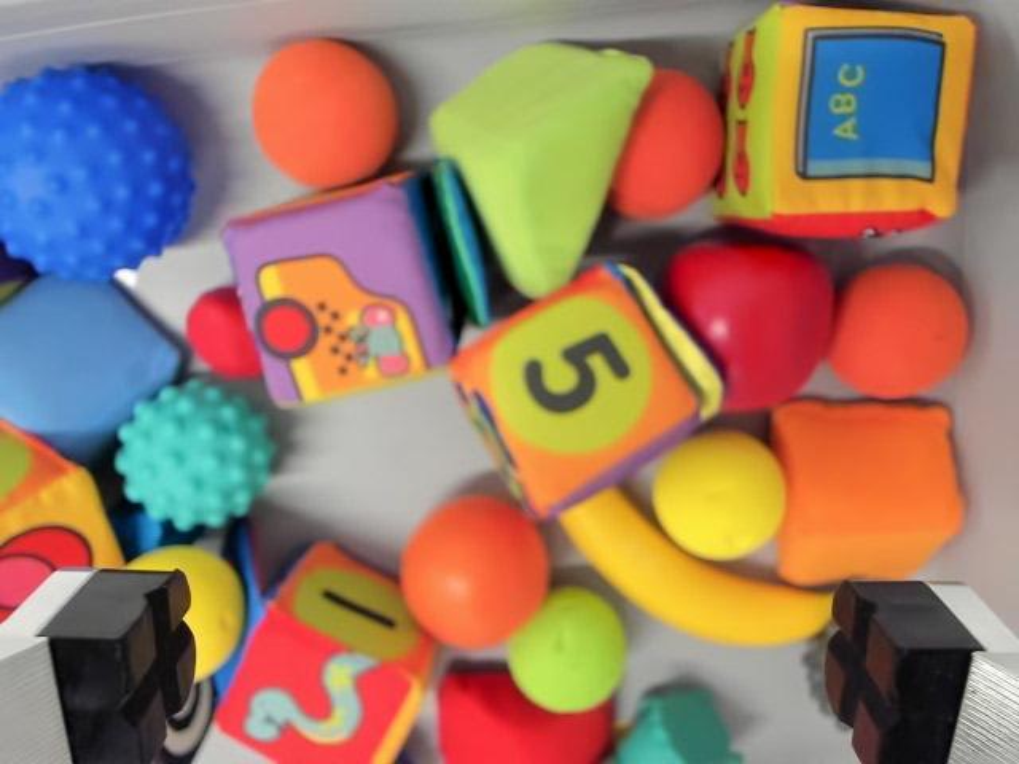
Identify the one closer to the camera: the blue bumpy ball at 88,167 or the yellow ball at 720,494.
Answer:
The blue bumpy ball.
Identify the one closer to the camera: the green wedge at 534,152 or the small green ball at 569,648.
Answer:
The green wedge.
Identify the one closer to the camera: the bin at 398,462 or the teal bumpy ball at 195,454.
Answer:
The teal bumpy ball.
Identify the one closer to the camera: the purple cloth cube at 335,287 or the orange ball at 475,570.
Answer:
The purple cloth cube.
